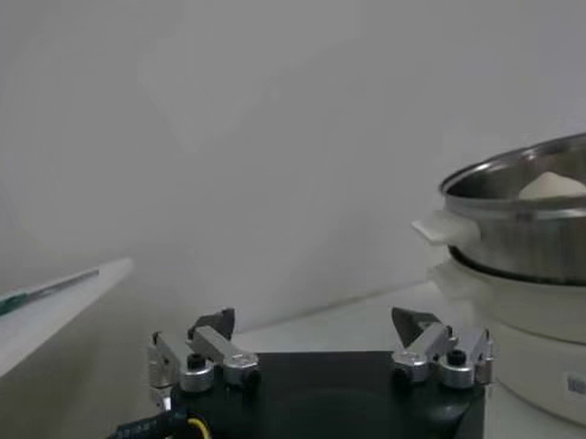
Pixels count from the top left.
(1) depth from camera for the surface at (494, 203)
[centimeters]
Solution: 33.8 cm
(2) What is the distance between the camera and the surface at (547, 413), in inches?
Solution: 14.5 in
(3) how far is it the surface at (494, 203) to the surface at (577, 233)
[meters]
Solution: 0.063 m
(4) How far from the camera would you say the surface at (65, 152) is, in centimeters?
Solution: 68.6 cm
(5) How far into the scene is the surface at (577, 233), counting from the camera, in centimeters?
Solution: 29.7 cm
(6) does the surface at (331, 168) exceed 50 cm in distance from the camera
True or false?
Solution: true
